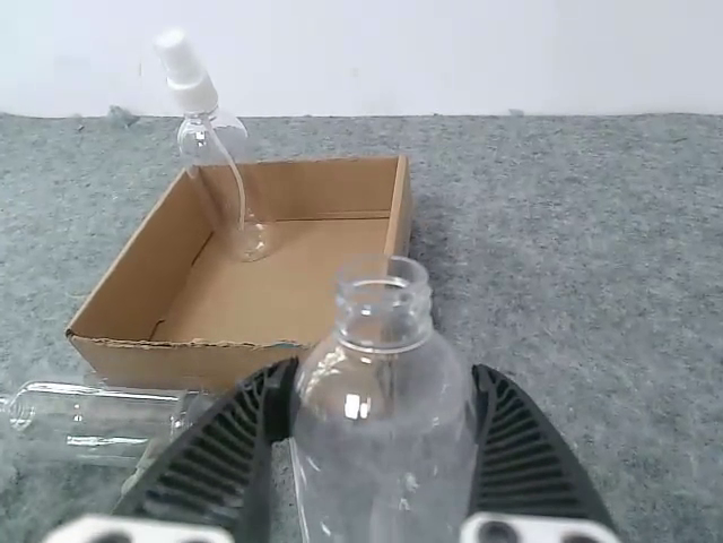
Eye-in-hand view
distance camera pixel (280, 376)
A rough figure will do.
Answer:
118 mm.
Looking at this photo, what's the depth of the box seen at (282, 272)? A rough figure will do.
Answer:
334 mm.
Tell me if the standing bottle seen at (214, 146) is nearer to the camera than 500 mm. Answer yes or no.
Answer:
Yes.
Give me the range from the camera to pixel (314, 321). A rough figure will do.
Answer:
298 mm.
